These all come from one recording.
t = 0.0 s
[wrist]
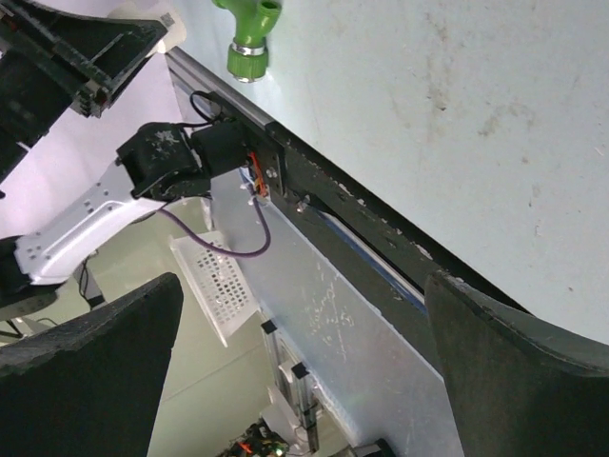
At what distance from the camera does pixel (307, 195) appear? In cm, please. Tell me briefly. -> It's about 45.7 cm away.
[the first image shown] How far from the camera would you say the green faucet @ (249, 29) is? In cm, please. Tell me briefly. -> The green faucet @ (249, 29) sits about 36.5 cm away.
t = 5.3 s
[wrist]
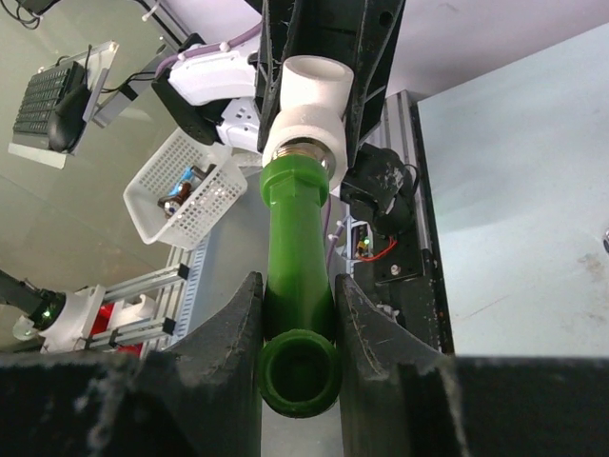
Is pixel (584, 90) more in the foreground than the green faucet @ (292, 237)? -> No
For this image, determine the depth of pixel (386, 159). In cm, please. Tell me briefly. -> Approximately 53.5 cm.
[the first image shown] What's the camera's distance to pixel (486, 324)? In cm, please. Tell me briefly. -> 9.8 cm, roughly.
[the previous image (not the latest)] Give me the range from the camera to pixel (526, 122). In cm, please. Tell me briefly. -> About 20.3 cm from the camera.
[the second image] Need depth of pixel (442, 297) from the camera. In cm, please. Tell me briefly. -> Somewhere near 54.0 cm.
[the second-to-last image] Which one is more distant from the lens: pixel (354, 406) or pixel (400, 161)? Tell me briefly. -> Pixel (354, 406) is the more distant one.
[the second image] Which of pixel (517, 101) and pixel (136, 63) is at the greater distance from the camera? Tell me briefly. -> Pixel (136, 63), by depth.
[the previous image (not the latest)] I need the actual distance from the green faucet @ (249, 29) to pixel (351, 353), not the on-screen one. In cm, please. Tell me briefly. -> That's roughly 40.3 cm.
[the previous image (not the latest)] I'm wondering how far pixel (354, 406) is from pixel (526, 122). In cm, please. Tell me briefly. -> Straight line: 53.9 cm.
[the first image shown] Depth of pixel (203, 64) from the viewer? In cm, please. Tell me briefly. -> Its depth is about 58.1 cm.
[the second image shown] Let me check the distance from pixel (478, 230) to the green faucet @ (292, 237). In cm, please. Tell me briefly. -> 48.6 cm or so.
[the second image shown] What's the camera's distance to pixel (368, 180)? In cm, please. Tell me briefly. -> Roughly 52.4 cm from the viewpoint.
